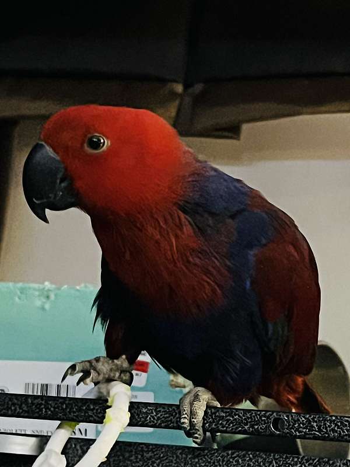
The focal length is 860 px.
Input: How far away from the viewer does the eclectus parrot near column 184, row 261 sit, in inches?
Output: 18.2 in or so.
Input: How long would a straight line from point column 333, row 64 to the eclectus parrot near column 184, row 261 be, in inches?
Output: Somewhere around 9.1 in.
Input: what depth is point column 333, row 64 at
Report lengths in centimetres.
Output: Looks like 61.6 cm.
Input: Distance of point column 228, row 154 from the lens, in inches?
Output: Somewhere near 24.2 in.
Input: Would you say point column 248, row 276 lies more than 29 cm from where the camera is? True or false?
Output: true
